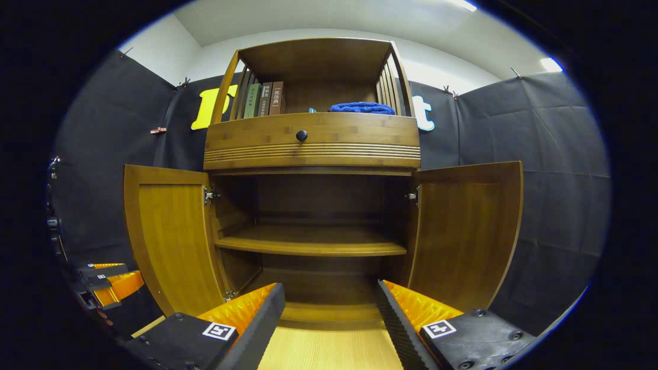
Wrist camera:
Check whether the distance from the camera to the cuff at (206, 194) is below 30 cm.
No cuff in view, so I can't say.
Where in the image can you see the wooden shoe cabinet?
(312, 149)
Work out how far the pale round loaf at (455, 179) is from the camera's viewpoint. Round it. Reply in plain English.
There isn't a pale round loaf in this view.
What's the camera's distance to the spot at pixel (185, 134)? Round it. Reply in plain English.
Measured from the camera, the spot at pixel (185, 134) is 82 cm away.
